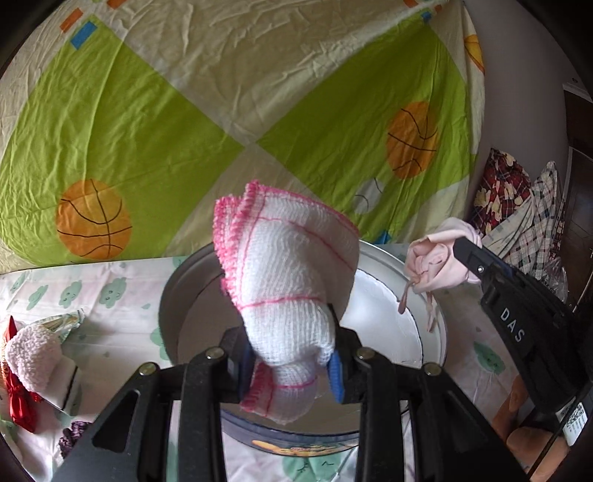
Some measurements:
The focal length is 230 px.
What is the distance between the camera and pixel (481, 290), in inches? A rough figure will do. around 13 inches
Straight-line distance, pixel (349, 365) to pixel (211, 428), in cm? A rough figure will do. around 5 centimetres
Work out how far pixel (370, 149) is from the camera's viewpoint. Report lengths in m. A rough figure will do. around 0.34 metres
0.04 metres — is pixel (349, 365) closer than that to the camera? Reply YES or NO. NO
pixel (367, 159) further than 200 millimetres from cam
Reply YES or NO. YES
